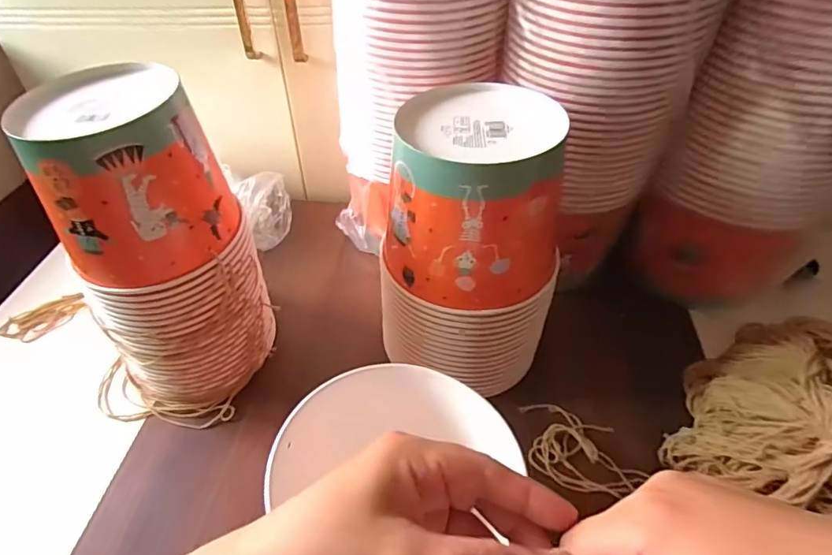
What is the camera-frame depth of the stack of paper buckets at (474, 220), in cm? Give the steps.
Edges: (519, 85), (486, 397)
True size across the line of sight: about 29.0 cm
Size in the image = sqrt((519 - 486)^2 + (397 - 85)^2) = 314 px
Focal length: about 500 px
Distance = focal length * true size / size in the image = 500 * 29.0 / 314 = 46.2 cm
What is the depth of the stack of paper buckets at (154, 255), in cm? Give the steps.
Edges: (75, 72), (232, 396)
True size across the line of sight: about 34.2 cm
Size in the image = sqrt((232 - 75)^2 + (396 - 72)^2) = 360 px
Distance = focal length * true size / size in the image = 500 * 34.2 / 360 = 47.5 cm
